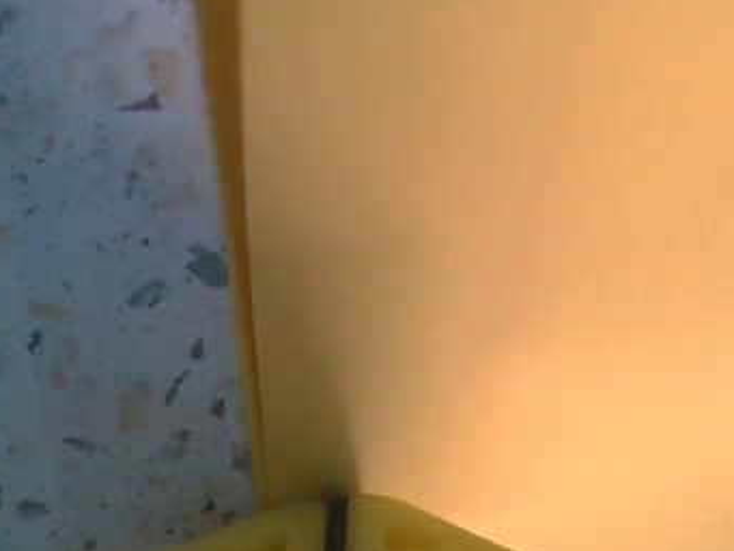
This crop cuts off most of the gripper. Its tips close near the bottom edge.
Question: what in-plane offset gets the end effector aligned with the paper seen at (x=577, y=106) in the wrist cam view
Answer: right by 24 mm and up by 46 mm

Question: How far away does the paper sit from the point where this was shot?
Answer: about 84 mm

